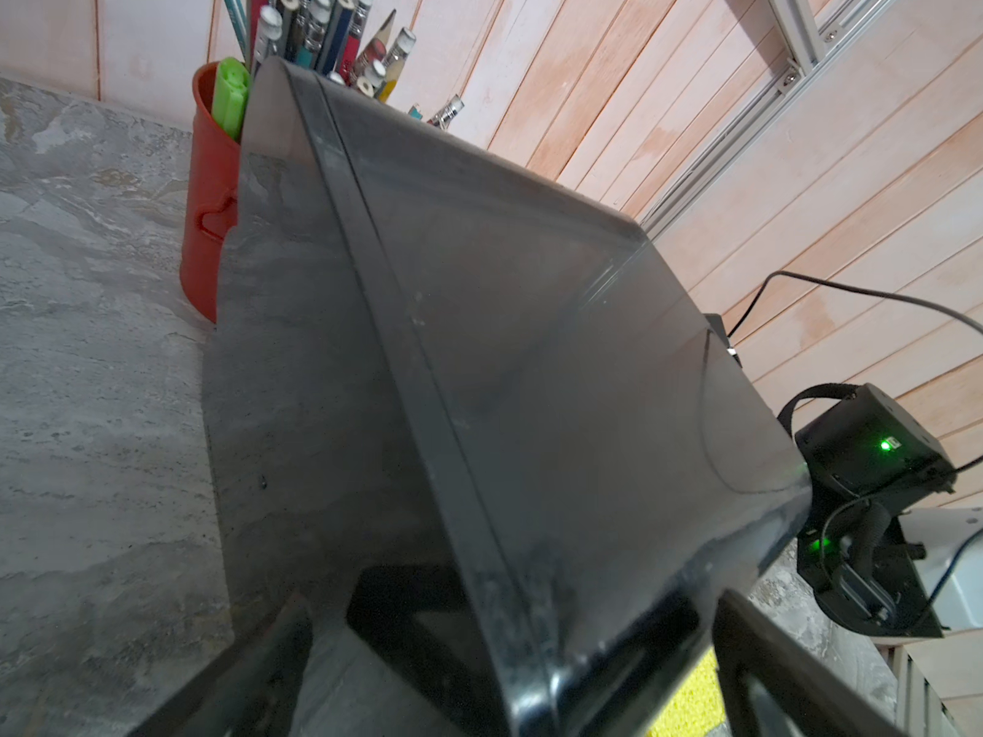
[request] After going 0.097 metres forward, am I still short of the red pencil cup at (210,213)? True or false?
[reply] True.
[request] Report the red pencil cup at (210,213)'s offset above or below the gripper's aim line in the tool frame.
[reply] 0.064 metres up.
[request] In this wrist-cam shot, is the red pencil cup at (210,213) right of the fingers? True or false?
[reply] False.
